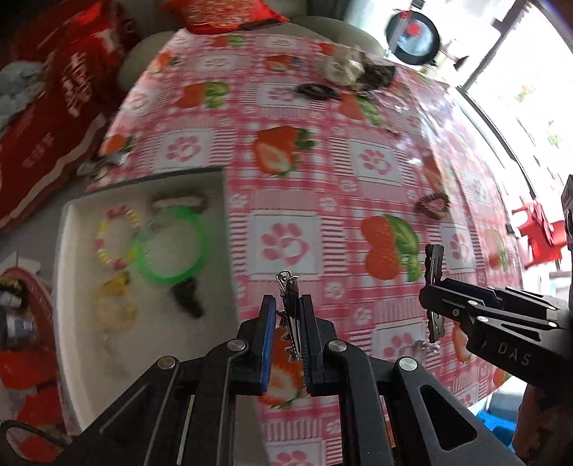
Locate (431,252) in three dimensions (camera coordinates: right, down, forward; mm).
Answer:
(116, 14, 155)

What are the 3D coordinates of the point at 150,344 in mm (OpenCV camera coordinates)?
(-131, 105, 169)

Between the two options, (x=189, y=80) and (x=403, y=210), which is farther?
(x=189, y=80)

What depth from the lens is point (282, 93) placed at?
31.6cm

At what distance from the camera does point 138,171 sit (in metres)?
0.239

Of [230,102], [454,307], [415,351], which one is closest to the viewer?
[454,307]

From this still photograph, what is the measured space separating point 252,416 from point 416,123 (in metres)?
0.507

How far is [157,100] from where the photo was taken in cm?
28.7

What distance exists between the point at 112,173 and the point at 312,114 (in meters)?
0.298

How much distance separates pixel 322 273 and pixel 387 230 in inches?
3.91

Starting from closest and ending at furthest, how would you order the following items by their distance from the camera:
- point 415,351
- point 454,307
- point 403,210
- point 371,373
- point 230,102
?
point 371,373
point 454,307
point 415,351
point 403,210
point 230,102

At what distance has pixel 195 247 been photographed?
0.684ft

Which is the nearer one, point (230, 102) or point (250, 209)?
point (250, 209)

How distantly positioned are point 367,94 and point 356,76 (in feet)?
0.145

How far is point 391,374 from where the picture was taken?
0.065 m

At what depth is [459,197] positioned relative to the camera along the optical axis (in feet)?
0.975

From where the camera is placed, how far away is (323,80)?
0.348 m

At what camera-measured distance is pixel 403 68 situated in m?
0.452

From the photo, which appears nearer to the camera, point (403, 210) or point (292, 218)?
point (292, 218)

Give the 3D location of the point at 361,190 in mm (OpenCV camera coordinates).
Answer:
(92, -53, 267)

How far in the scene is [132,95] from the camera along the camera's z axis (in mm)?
270

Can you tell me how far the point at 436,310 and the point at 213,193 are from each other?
0.234 metres

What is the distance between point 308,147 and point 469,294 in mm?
244
